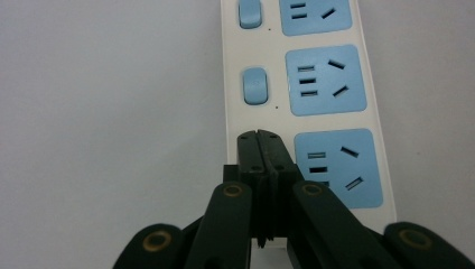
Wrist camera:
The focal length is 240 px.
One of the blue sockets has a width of three centimetres.
